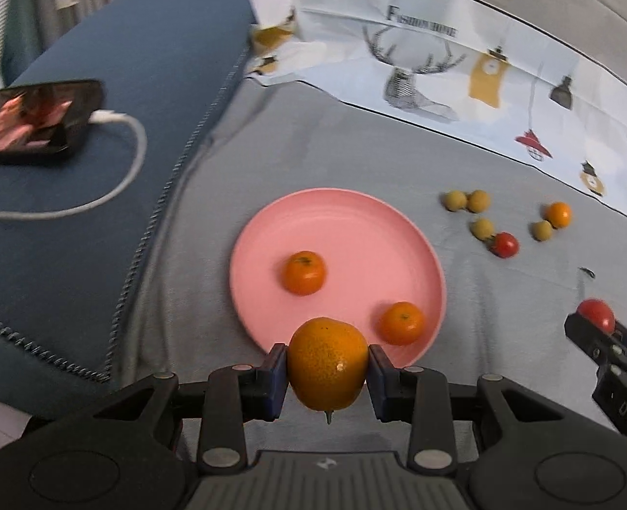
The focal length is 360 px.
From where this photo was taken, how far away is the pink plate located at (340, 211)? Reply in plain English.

It's about 37.3 centimeters away.

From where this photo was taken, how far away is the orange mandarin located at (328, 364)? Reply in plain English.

It's about 12.5 centimeters away.

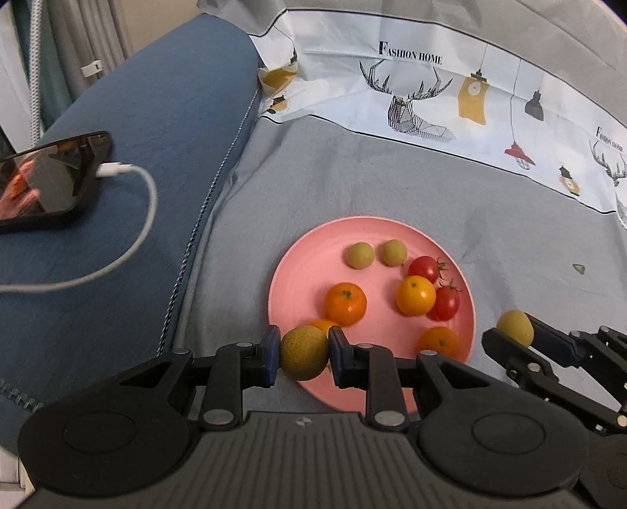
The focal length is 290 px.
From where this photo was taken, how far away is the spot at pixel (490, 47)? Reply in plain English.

It's about 35.8 centimeters away.

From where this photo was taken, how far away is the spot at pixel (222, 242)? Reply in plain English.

It's about 28.1 centimeters away.

